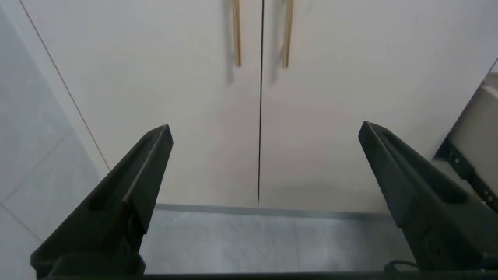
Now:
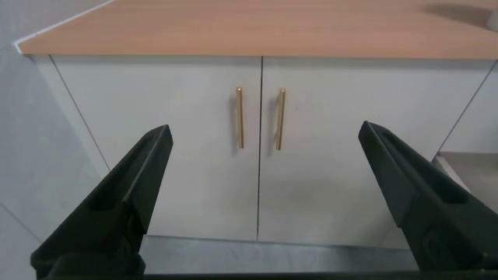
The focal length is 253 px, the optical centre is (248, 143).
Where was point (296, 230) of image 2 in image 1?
[303, 193]
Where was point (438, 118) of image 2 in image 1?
[492, 20]
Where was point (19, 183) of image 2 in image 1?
out of view
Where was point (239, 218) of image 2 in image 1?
[236, 176]
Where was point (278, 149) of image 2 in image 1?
[284, 68]
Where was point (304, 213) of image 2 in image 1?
[314, 169]
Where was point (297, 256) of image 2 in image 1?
[304, 228]
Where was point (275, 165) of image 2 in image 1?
[281, 97]
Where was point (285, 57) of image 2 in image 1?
out of view
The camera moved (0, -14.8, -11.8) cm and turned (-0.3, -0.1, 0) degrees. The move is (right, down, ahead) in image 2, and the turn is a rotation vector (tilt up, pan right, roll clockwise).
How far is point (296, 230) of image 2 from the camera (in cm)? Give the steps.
Match in image 1: (303, 193)
Lens distortion: small
Corrected for the turn = (303, 193) rotated by (0.3, 0.1, 0) degrees = (303, 192)
Shift in y = 192 - 230 = -38 px
Pixels from centre = 192 - 143 = 49 px
Depth = (focal length * move down - pixels from centre * move ahead) / shift = (253 * (-14.8) - 49 * (-11.8)) / (-38) = (-3744.4 - (-578.2)) / (-38) = -3166.2 / (-38) = 83.3 cm
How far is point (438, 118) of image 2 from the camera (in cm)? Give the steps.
Match in image 1: (492, 20)
Lens distortion: too large to triangulate
Depth by eye ~ 51.3 cm
